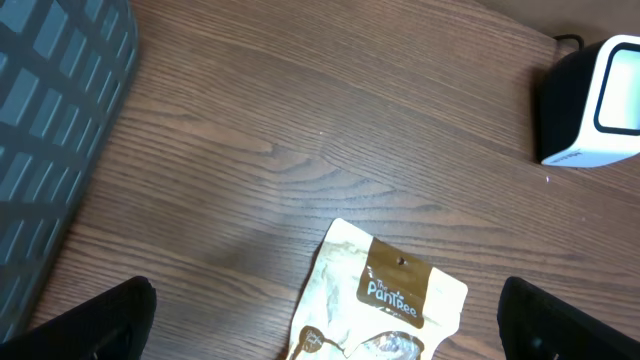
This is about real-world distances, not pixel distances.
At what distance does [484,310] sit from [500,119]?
0.214m

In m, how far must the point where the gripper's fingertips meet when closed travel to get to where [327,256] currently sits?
0.204

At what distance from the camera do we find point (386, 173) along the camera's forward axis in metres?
0.336

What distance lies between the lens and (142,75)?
0.298 meters

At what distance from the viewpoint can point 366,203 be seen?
327mm

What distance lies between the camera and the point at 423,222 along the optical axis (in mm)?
337

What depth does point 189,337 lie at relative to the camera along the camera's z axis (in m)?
0.277

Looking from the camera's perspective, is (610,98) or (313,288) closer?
(313,288)

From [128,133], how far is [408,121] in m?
0.274

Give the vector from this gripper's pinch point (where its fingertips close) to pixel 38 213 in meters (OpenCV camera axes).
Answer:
(-0.172, -0.014, 0.101)

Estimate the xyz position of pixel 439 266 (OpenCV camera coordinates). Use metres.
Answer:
(0.122, 0.088, 0.335)

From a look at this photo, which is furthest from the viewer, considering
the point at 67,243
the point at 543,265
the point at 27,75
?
the point at 543,265

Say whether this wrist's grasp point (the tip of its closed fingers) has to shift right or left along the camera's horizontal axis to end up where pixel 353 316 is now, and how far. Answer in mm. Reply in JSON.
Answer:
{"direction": "right", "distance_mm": 29}

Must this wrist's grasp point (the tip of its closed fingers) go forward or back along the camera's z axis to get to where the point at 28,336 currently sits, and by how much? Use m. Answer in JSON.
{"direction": "back", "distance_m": 0.034}

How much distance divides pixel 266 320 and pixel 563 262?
0.336m

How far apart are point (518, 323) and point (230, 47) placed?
324 mm

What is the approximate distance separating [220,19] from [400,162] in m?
0.232

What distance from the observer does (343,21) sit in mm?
350

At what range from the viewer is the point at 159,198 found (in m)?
0.287

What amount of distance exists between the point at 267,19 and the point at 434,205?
0.851ft

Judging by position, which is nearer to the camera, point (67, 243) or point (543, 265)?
point (67, 243)

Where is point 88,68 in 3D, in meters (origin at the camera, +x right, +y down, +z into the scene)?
(-0.142, -0.069, 0.197)

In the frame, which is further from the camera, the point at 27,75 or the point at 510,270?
the point at 510,270

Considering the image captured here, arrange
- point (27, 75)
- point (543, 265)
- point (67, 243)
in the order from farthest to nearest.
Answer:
point (543, 265) → point (67, 243) → point (27, 75)

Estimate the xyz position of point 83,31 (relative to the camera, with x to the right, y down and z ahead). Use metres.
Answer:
(-0.134, -0.084, 0.180)

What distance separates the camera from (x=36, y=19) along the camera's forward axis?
0.145m

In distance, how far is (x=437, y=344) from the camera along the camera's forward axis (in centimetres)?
31.4
